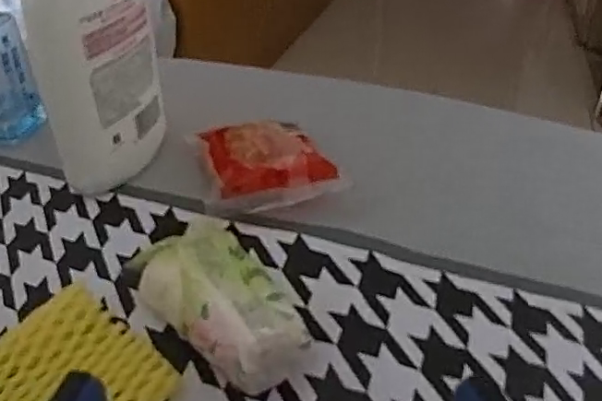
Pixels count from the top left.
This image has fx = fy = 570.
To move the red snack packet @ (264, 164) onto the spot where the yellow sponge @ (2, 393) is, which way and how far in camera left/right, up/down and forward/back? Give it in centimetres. Left 10.1 centimeters; down 9.7 centimeters; back 8.6 centimeters.
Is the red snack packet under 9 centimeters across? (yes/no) Yes.
